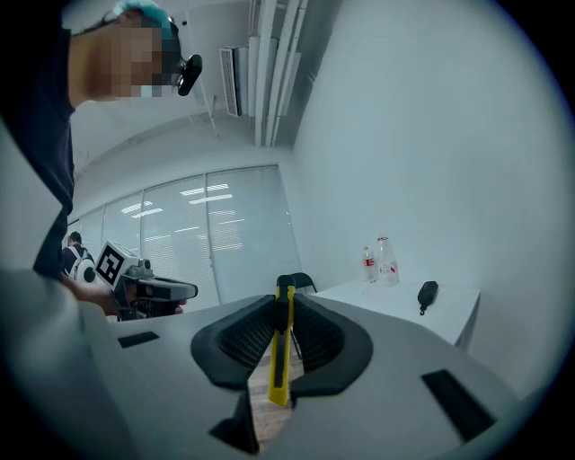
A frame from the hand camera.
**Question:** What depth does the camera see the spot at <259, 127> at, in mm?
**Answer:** around 1677 mm

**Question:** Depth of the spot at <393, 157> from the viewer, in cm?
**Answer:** around 57.9 cm

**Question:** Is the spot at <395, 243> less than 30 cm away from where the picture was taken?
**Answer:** no

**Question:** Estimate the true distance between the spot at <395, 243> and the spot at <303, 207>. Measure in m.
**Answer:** around 1.389 m

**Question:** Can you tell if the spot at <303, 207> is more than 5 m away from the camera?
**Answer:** no

